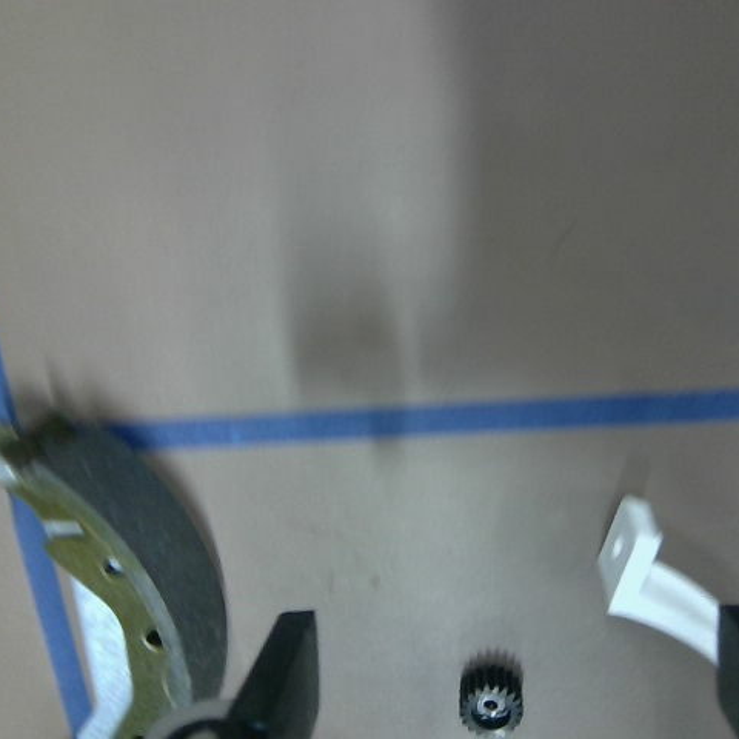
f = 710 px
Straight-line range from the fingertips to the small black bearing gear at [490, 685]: 92mm.
